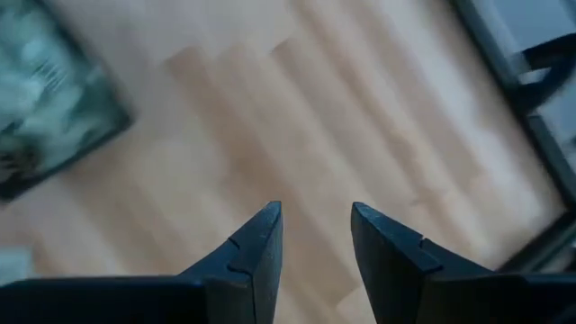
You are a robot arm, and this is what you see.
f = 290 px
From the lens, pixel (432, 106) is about 30.4 cm away.
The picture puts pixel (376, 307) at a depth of 8.3 cm.
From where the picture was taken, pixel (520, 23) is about 30.6 cm away.
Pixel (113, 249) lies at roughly 26.1 cm from the camera.
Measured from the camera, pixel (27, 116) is 20.3 cm away.
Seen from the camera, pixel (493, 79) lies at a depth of 31.4 cm.
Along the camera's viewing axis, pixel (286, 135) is 28.2 cm out.
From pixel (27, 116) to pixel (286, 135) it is 19.8 cm.
